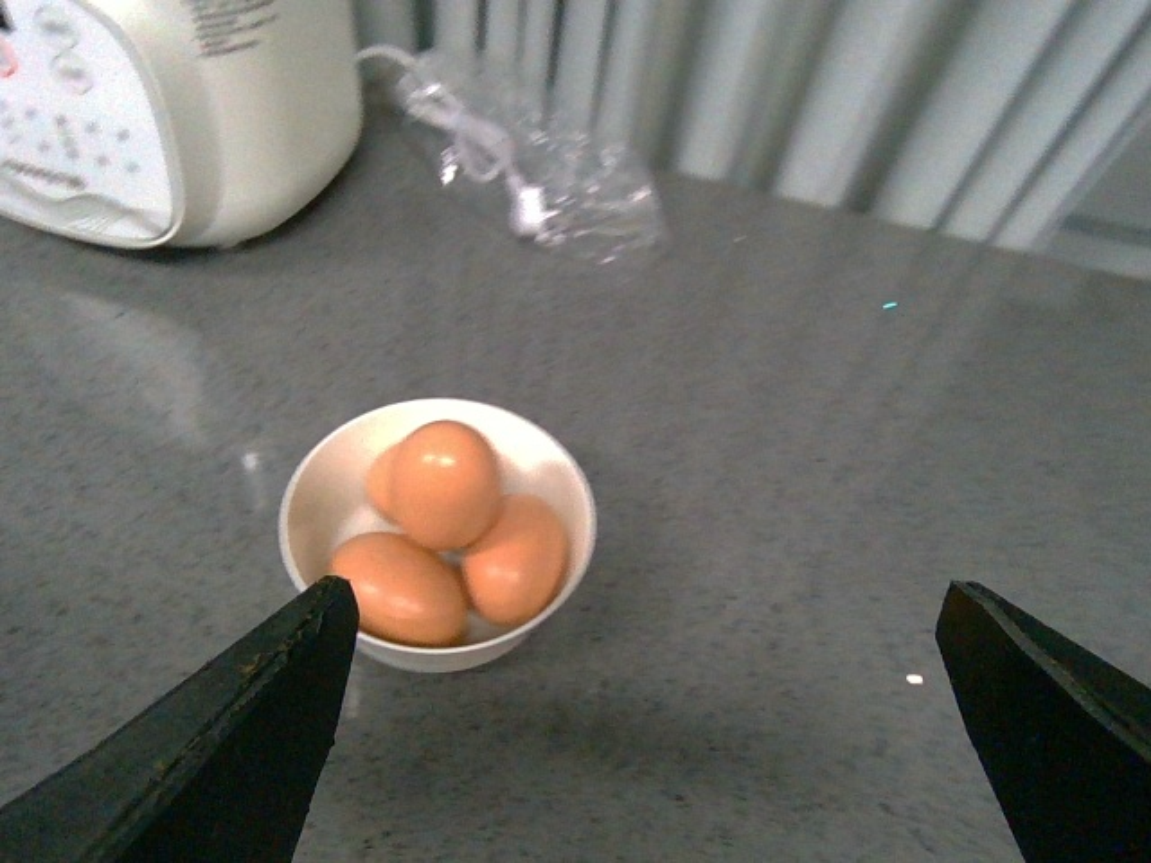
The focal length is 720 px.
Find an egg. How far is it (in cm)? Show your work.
Location: (409, 594)
Opposite edges: (399, 534), (399, 642)
Size in the image = 642 - 534 = 108 px
True size ≈ 4.1 cm
Depth = focal length * true size / size in the image = 720 * 4.1 / 108 = 27.3 cm
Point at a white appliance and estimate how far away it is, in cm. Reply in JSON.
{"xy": [166, 121], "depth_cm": 33.7}
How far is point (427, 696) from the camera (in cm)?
27.5
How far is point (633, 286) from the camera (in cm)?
48.0
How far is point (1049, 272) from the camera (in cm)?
58.5
